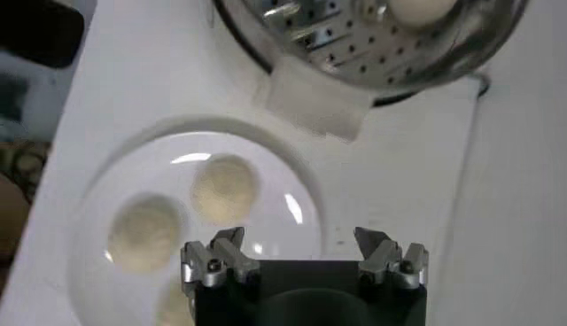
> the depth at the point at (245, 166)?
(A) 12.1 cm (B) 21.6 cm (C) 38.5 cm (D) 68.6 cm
C
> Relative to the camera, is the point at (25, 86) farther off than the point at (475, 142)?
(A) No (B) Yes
B
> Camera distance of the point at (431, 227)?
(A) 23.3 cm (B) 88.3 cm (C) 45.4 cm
C
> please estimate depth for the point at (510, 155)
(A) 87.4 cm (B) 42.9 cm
B
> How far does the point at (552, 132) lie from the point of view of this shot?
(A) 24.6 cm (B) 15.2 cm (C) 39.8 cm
C
